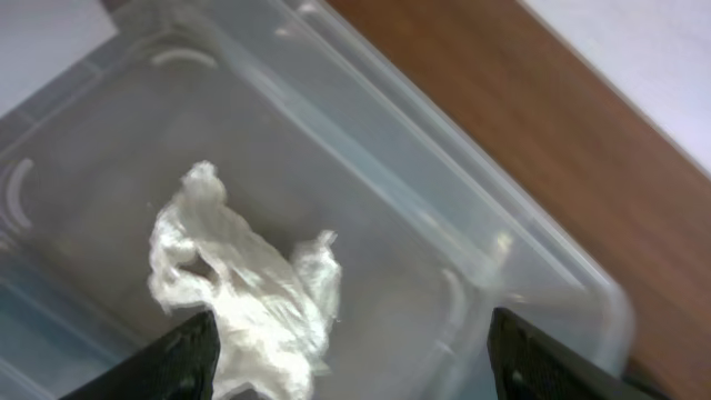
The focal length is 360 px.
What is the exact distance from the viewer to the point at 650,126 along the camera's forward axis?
372 millimetres

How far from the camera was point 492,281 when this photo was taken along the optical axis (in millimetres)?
272

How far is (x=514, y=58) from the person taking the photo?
337mm

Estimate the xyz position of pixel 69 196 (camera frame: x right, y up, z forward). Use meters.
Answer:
(-0.170, 0.003, 0.211)

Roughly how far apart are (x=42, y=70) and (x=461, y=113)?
0.28m

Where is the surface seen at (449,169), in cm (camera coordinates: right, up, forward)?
(7.2, 2.5, 28.1)

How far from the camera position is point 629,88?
359 millimetres

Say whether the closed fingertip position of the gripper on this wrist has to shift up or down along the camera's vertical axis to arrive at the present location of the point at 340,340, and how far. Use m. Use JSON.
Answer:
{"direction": "down", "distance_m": 0.060}

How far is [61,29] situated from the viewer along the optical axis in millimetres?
189

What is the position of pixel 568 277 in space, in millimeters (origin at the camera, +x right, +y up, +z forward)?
(185, -67, 312)

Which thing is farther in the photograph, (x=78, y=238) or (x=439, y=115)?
(x=439, y=115)

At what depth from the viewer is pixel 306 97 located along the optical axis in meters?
0.26

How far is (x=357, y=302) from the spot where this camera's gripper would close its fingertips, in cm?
15.8

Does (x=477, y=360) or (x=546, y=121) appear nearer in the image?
(x=477, y=360)

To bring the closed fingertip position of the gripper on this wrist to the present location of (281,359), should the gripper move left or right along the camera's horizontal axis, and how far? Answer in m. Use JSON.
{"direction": "left", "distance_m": 0.038}

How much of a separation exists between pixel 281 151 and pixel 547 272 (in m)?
0.24

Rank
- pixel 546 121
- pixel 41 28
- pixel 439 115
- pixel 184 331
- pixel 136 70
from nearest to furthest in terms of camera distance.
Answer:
1. pixel 184 331
2. pixel 41 28
3. pixel 136 70
4. pixel 439 115
5. pixel 546 121

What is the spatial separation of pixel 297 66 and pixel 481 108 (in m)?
0.16

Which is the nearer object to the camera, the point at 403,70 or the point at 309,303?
the point at 309,303

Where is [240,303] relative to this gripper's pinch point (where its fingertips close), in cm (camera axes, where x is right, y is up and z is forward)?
(-6.0, -2.0, 9.3)

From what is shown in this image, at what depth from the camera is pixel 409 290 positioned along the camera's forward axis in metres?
0.26

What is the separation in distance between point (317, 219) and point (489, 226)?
0.14 metres

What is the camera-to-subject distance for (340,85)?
0.893ft

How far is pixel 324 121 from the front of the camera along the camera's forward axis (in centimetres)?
26.6

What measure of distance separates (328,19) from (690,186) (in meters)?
0.40

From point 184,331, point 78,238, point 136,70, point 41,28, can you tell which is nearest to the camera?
point 184,331

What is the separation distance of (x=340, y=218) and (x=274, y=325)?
0.09 meters
